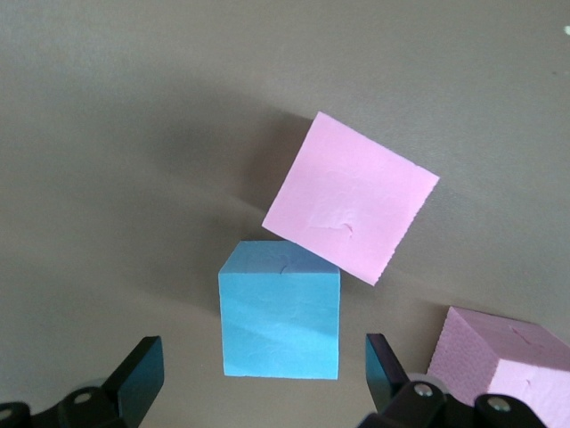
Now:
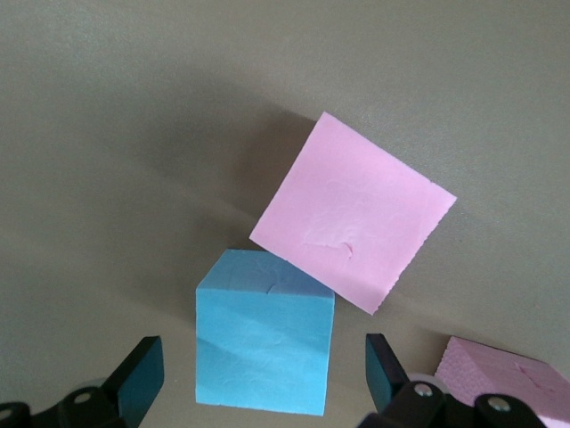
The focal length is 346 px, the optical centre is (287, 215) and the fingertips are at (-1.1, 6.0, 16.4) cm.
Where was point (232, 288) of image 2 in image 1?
[249, 271]
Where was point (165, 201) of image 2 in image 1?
[181, 202]
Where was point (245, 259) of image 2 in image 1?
[258, 248]
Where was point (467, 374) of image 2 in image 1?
[465, 337]
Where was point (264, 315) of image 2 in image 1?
[279, 292]
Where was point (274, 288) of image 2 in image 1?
[286, 269]
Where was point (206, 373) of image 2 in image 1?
[231, 348]
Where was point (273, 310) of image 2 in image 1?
[286, 288]
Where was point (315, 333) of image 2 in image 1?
[325, 305]
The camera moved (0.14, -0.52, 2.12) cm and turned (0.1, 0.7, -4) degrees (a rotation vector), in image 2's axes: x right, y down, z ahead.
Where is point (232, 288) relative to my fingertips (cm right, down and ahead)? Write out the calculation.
In image 1: (249, 271)
Lens distortion: small
Without the rotation = (249, 271) rotated by (-0.1, -0.7, 4) degrees = (241, 269)
Shift in y = 269 - 288 = -19 px
Pixels from centre = 269 - 215 = 54 px
Depth = (focal length * move down - pixels from centre * move ahead) / shift = (346 * (-0.52) - 54 * 2.12) / (-19) = (-179.92 - 114.48) / (-19) = -294.4 / (-19) = 15.5 cm
Right of the camera = (x - centre x) * depth / focal length = (232 - 287) * 15.5 / 346 = -2.5 cm
Down from the camera = (y - centre y) * depth / focal length = (288 - 215) * 15.5 / 346 = 3.3 cm
Offset = (right, down, depth) - fingertips = (-2.5, 3.3, 15.5) - (-1.1, 6.0, 16.4) = (-1.4, -2.7, -0.9) cm
If I closed now, would that point be between the fingertips? no
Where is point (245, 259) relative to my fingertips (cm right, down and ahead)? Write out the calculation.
In image 1: (258, 248)
Lens distortion: small, but the parallax is too slight for a reliable depth
Depth ≈ 18.9 cm
Right of the camera = (x - centre x) * depth / focal length = (245 - 287) * 18.9 / 346 = -2.3 cm
Down from the camera = (y - centre y) * depth / focal length = (259 - 215) * 18.9 / 346 = 2.4 cm
Offset = (right, down, depth) - fingertips = (-2.3, 2.4, 18.9) - (-1.1, 6.0, 16.4) = (-1.2, -3.6, 2.5) cm
If I closed now, would that point be between the fingertips? no
